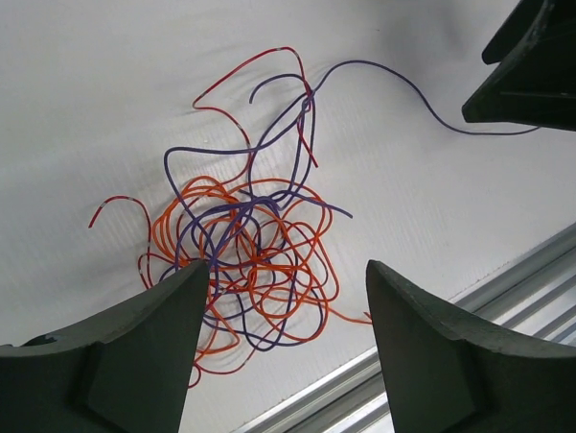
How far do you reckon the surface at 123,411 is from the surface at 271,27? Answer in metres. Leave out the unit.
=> 0.249
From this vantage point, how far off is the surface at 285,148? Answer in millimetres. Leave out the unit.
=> 263
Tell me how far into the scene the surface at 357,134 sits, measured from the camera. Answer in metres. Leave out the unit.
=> 0.282
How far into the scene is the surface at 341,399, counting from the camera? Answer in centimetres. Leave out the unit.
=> 29.2
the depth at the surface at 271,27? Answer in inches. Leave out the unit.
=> 10.1
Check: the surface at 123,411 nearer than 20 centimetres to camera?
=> yes
